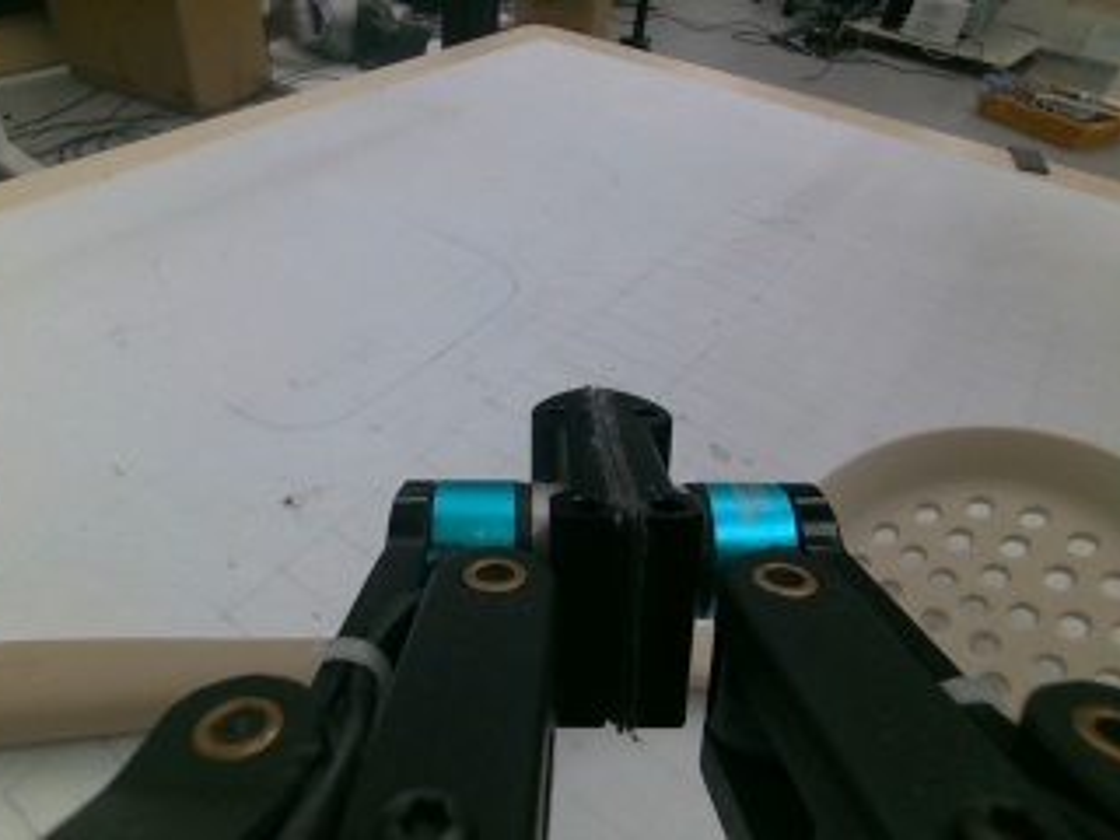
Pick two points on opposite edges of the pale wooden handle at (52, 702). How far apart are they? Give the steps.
Actual size ≈ 2.2 cm
Edge pixels: (48, 641), (56, 739)
Size in pixels = sqrt((56 - 48)^2 + (739 - 641)^2) = 98 px
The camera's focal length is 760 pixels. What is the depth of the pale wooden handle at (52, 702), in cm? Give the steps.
Distance = focal length * actual size / size in pixels = 760 * 2.2 / 98 = 17.1 cm
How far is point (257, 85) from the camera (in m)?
2.225
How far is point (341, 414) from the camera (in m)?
0.269
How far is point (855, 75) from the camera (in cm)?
292.3
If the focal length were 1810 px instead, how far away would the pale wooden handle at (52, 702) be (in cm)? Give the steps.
Distance = focal length * actual size / size in pixels = 1810 * 2.2 / 98 = 40.6 cm
